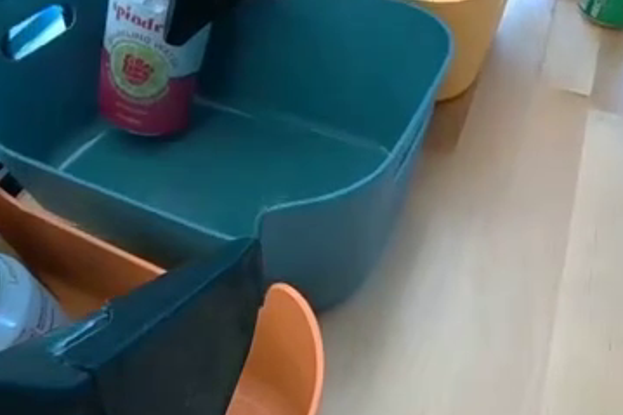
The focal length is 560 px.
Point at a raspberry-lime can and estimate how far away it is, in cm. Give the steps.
Pixel: (146, 39)
Endpoints: (105, 35), (203, 48)
Size in the image = sqrt((203 - 105)^2 + (48 - 35)^2) = 99 px
True size ≈ 6.1 cm
Distance from the camera = focal length * true size / size in the image = 560 * 6.1 / 99 = 34.5 cm
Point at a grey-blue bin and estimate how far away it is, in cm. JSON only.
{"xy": [344, 164], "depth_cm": 42.1}
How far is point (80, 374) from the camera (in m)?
0.058
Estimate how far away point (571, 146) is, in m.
0.439
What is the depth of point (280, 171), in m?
0.418
